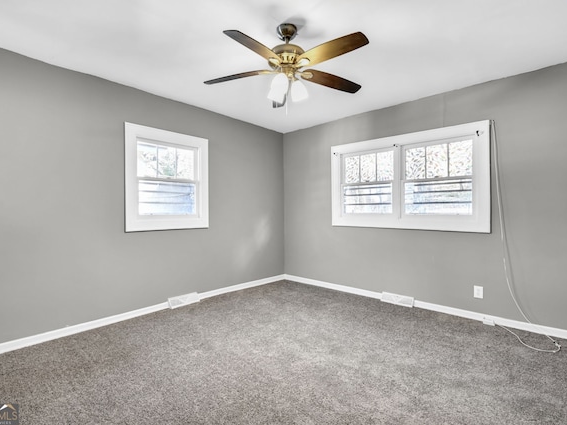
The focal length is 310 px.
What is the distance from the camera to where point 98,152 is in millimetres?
3055

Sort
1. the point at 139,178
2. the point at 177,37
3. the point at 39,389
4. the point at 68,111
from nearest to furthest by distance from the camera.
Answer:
the point at 39,389, the point at 177,37, the point at 68,111, the point at 139,178

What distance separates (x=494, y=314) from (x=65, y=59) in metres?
4.77

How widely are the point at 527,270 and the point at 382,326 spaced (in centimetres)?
148

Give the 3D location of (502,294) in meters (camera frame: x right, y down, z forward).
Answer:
(2.20, 0.83, 3.15)

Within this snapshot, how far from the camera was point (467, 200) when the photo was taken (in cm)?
338

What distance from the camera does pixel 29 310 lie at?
2602 mm

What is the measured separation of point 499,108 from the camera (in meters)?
3.16

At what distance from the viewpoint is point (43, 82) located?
2714mm

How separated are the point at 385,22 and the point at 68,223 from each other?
319 centimetres

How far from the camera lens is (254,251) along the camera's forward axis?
15.4ft

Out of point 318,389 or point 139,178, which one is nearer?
point 318,389

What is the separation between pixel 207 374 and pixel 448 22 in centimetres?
304

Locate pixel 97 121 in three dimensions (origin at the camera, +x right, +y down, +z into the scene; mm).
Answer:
(-1887, -922, 3053)

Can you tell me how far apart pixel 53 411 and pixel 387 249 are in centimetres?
355

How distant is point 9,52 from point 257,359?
3277 millimetres

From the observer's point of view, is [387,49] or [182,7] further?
[387,49]

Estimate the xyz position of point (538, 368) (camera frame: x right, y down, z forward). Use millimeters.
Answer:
(1856, 1138, 2288)

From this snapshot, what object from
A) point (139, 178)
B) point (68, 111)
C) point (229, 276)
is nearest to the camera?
point (68, 111)

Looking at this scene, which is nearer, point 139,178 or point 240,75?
point 240,75

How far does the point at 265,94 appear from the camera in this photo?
350 centimetres

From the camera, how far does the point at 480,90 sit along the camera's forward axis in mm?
3269

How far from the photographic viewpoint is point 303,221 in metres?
4.91
